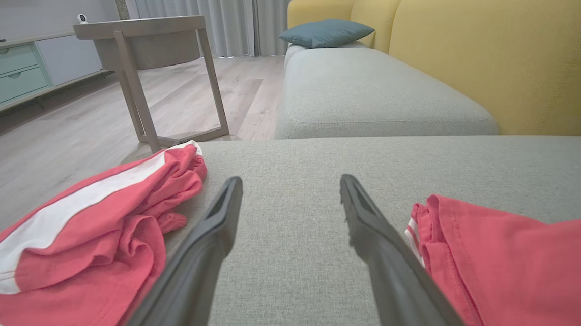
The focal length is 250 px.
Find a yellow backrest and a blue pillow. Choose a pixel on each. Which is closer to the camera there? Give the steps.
Yellow backrest: at (513, 43), depth ~ 59.8 cm
Blue pillow: at (326, 32), depth ~ 156.1 cm
Compare the depths: 59.8 < 156.1
Answer: yellow backrest
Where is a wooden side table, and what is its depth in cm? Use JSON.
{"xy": [143, 43], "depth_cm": 81.3}
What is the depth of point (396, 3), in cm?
140.0
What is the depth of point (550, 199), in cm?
26.6
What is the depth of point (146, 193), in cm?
23.9
